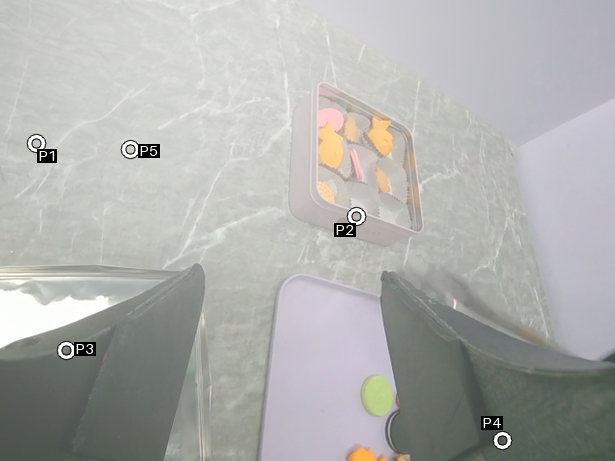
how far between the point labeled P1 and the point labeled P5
about 7.8 centimetres
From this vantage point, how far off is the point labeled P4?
about 6.3 centimetres
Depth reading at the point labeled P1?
about 32.8 centimetres
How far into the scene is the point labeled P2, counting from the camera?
about 46.1 centimetres
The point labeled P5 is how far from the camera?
about 37.6 centimetres
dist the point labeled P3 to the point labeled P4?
about 7.9 centimetres
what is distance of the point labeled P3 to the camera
about 6.9 centimetres
